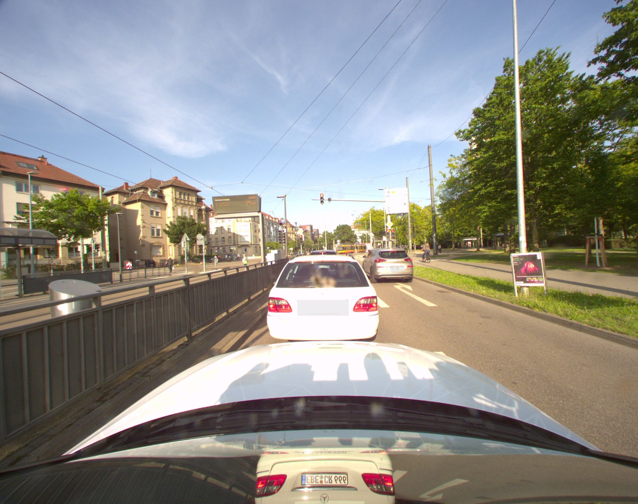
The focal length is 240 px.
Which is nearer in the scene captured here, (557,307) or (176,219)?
(557,307)

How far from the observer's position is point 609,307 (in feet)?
15.8

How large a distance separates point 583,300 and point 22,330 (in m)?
13.2

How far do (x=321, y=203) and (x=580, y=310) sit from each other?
52.2 ft

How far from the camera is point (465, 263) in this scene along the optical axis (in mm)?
16957

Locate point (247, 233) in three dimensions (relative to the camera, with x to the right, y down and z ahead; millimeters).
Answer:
(-24060, -5194, 75184)

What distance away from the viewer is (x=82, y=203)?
2803cm

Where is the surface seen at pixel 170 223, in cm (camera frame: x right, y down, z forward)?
(-2639, -463, 4117)

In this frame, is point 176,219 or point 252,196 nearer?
point 252,196

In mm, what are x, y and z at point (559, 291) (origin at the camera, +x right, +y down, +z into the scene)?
(6153, 1061, 6225)

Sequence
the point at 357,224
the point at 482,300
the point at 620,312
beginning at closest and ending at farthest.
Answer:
1. the point at 620,312
2. the point at 482,300
3. the point at 357,224

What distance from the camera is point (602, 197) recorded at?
1092 cm

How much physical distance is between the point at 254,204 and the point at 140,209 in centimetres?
4744

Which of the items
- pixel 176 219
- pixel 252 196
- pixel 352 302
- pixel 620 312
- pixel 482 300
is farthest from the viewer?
pixel 176 219

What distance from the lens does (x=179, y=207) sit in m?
48.6

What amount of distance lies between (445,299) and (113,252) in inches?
2297

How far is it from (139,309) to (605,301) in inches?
336

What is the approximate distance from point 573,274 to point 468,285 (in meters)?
4.28

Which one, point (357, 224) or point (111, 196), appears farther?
point (357, 224)

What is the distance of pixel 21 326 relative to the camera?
6078 millimetres

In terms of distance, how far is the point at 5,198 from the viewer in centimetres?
3002

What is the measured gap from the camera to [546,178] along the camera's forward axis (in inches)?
515

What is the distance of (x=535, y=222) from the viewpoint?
13.9m
